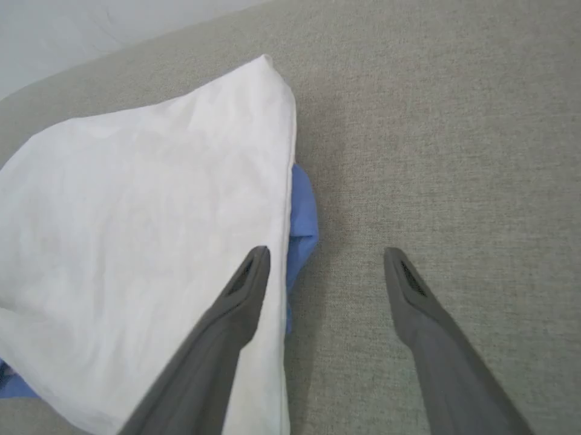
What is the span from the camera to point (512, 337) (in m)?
0.11

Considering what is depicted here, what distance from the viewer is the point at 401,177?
157 millimetres

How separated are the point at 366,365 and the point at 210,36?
0.33 meters

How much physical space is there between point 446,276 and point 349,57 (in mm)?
173

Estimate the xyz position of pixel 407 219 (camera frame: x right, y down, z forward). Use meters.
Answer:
(0.060, 0.001, 0.147)

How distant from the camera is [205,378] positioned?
66 millimetres

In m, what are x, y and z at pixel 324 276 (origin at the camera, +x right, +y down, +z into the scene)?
(0.017, 0.031, 0.154)

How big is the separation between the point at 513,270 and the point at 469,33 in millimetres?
165

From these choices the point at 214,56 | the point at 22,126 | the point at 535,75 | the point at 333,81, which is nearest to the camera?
the point at 535,75

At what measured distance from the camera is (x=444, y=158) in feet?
0.50

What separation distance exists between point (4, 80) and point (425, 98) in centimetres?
99.4

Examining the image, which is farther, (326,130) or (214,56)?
(214,56)

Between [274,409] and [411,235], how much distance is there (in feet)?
0.33

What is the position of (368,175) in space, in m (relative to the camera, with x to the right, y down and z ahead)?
(0.044, -0.024, 0.166)

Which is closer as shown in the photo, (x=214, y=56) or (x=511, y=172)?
(x=511, y=172)

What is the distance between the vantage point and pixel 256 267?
0.309 feet

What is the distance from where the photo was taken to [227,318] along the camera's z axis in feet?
0.26

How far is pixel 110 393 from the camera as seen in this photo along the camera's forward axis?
16.0 centimetres

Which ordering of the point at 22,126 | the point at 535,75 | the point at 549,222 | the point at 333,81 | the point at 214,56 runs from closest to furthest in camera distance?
1. the point at 549,222
2. the point at 535,75
3. the point at 333,81
4. the point at 214,56
5. the point at 22,126

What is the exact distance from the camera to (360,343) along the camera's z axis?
137mm

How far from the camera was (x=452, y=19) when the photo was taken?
199 mm

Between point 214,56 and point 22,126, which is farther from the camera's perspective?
point 22,126

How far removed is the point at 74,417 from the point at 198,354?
0.15 metres
